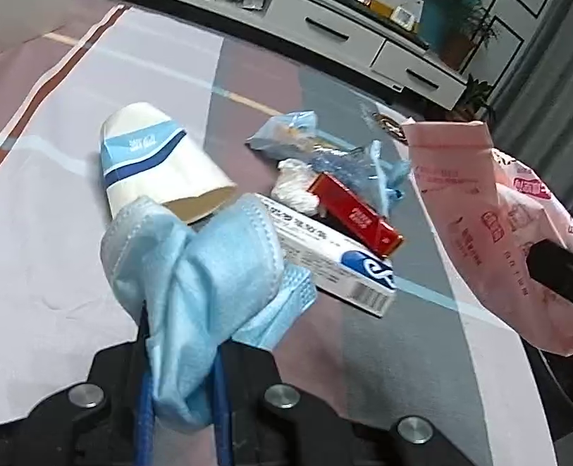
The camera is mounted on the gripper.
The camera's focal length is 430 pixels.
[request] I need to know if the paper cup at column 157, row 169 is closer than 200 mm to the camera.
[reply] No.
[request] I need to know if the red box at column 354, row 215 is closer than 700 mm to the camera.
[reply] Yes.
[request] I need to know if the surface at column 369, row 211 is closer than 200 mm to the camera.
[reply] No.
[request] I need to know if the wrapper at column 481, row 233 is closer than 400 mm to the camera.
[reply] Yes.
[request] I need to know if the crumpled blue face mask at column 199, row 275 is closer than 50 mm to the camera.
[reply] No.
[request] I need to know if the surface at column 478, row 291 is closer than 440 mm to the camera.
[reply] Yes.
